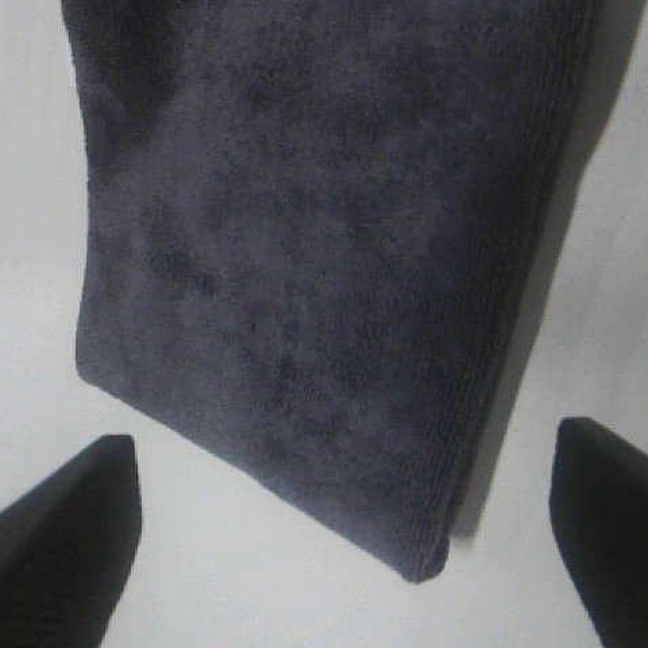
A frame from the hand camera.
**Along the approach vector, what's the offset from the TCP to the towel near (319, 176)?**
~0.063 metres

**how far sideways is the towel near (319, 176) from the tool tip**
left 0.003 metres

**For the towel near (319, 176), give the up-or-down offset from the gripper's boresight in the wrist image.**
up 0.042 metres

